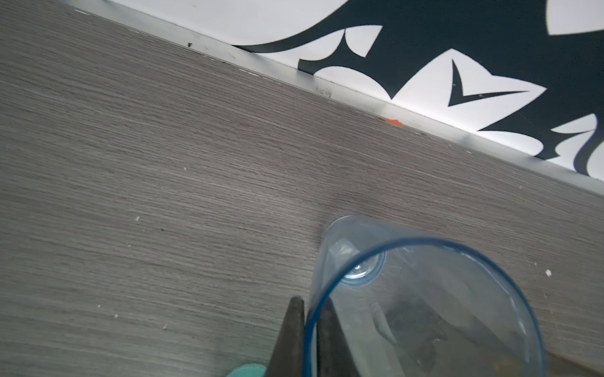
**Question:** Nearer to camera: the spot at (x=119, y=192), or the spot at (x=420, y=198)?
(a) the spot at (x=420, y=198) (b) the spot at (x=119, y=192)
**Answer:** (b)

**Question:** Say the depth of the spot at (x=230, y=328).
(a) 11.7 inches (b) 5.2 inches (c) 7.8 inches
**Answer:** (c)

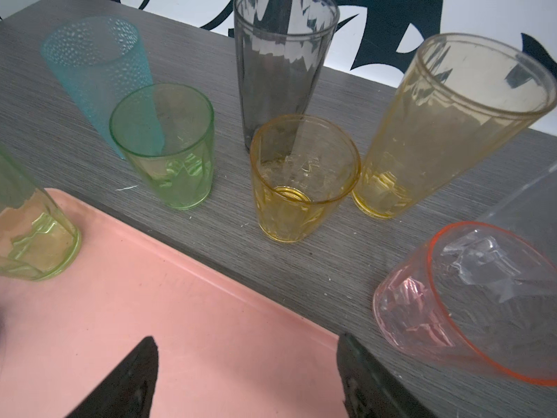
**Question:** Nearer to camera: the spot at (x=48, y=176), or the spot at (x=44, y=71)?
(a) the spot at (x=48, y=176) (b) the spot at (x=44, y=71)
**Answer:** (a)

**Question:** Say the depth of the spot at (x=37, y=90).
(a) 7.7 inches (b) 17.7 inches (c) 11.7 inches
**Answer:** (c)

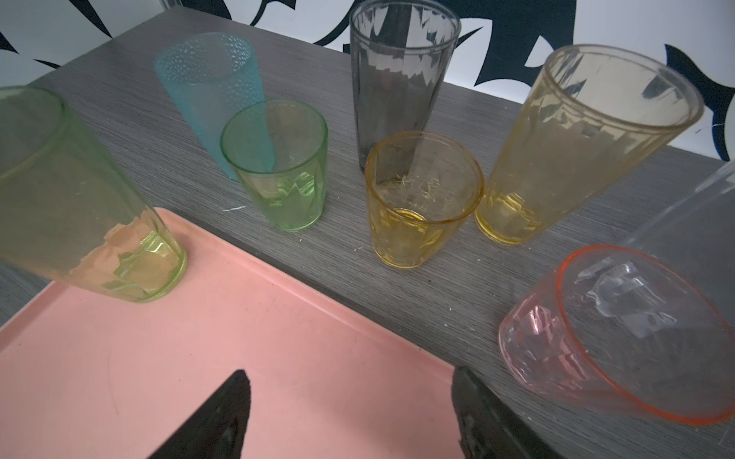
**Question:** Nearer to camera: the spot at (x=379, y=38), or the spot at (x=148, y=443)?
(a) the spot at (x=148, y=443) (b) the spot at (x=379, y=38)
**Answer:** (a)

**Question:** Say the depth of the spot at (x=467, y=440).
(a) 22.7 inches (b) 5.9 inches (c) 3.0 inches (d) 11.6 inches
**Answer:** (c)

